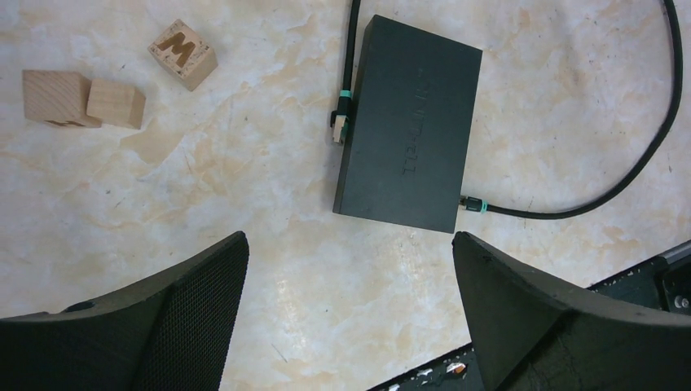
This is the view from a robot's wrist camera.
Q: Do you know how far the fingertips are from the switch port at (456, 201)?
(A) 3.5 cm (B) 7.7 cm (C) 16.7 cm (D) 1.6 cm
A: (C)
